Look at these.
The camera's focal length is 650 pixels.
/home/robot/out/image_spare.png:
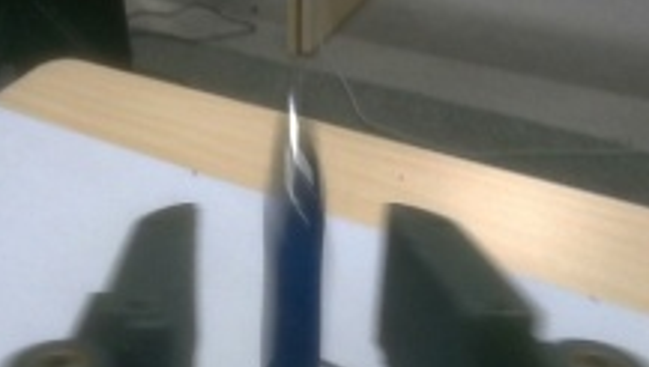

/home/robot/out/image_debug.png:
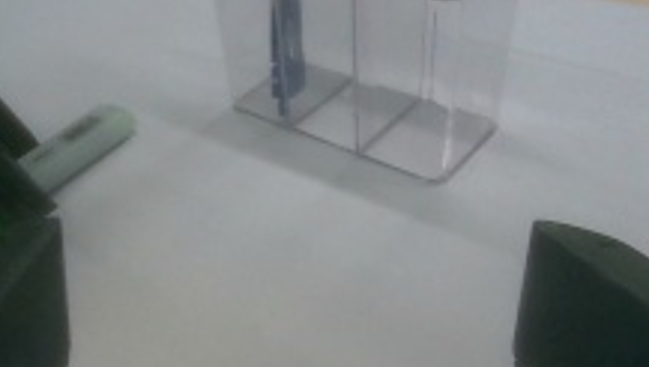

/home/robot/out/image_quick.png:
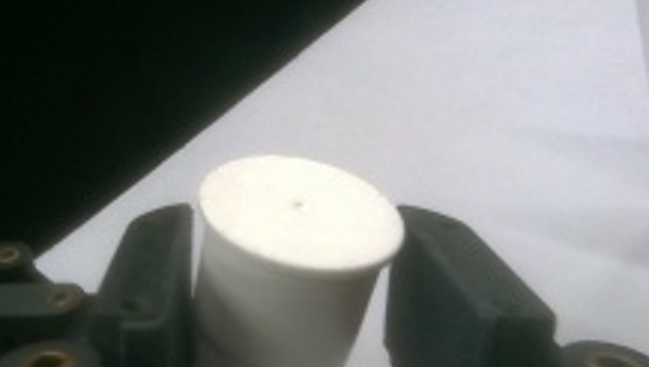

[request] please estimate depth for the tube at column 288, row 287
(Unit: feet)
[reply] 0.3
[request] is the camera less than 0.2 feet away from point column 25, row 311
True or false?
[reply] false
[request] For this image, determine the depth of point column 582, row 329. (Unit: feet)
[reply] 0.8
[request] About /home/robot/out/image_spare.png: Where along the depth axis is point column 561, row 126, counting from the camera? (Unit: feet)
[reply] 5.3
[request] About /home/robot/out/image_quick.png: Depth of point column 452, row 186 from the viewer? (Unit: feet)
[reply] 1.1
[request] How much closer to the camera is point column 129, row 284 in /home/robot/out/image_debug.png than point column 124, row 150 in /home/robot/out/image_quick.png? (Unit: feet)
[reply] 2.3
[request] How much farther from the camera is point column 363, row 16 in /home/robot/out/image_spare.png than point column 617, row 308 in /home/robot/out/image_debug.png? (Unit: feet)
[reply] 6.4
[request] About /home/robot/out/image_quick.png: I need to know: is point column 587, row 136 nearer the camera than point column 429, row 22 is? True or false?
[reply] true
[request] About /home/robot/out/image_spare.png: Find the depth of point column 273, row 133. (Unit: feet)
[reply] 1.4
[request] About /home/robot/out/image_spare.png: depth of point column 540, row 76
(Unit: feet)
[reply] 5.9
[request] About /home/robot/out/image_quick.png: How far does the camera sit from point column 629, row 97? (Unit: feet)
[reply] 1.1
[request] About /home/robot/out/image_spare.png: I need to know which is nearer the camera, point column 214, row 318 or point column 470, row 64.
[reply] point column 214, row 318
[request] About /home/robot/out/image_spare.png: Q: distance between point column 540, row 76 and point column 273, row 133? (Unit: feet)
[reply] 5.0
